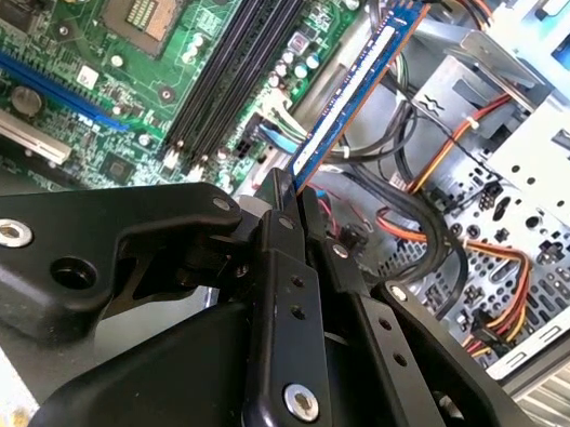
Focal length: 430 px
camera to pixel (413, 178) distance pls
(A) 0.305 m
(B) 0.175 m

A

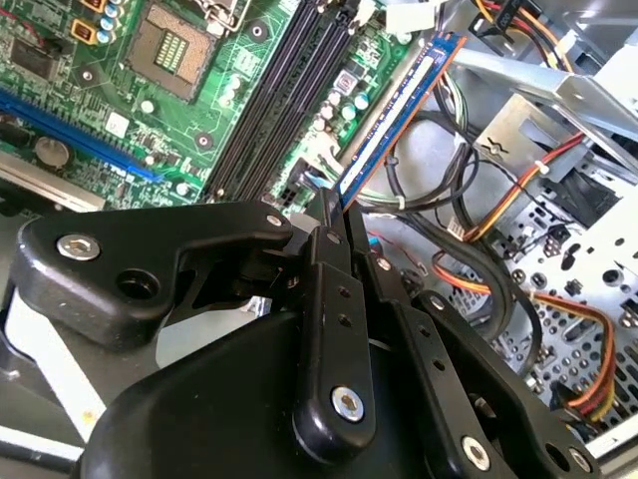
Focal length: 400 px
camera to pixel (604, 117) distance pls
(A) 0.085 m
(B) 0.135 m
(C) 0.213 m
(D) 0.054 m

B

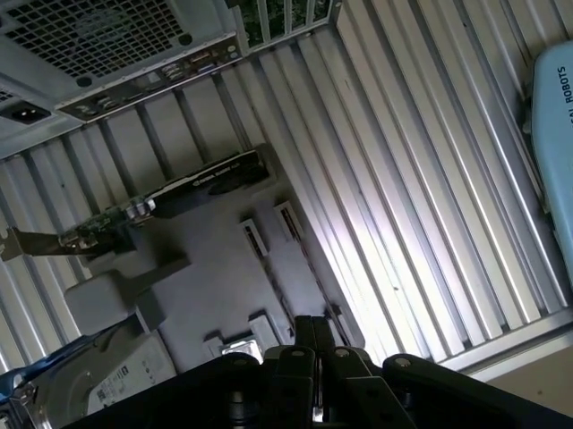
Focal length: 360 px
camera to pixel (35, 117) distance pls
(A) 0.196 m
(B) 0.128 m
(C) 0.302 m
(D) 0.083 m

C

